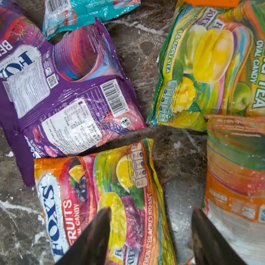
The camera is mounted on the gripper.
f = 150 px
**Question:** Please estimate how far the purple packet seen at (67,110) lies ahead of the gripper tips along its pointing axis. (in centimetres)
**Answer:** roughly 9.2 cm

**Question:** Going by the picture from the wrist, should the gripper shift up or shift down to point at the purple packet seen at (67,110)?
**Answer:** up

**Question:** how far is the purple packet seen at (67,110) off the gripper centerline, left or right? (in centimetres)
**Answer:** left 8.8 cm

